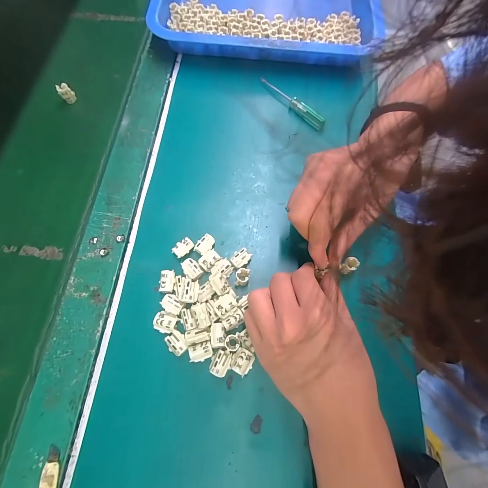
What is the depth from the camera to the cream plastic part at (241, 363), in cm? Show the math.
Edges: (249, 351), (234, 372)
Real size across the line of sight ≈ 2.5 cm
Size in pixels = √((249 - 234)² + (372 - 351)²) = 26 px
Focal length ≈ 250 px
Distance from the camera = focal length × real size / size in pixels = 250 × 2.5 / 26 = 24.0 cm
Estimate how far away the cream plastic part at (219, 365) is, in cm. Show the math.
Edges: (225, 350), (216, 377)
Real size across the line of sight ≈ 2.7 cm
Size in pixels = √((225 - 216)² + (377 - 350)²) = 28 px
Distance from the camera = focal length × real size / size in pixels = 250 × 2.7 / 28 = 24.1 cm
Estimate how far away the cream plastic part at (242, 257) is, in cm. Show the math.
Edges: (247, 250), (233, 265)
Real size across the line of sight ≈ 2.3 cm
Size in pixels = √((247 - 233)² + (265 - 250)²) = 21 px
Distance from the camera = focal length × real size / size in pixels = 250 × 2.3 / 21 = 27.4 cm
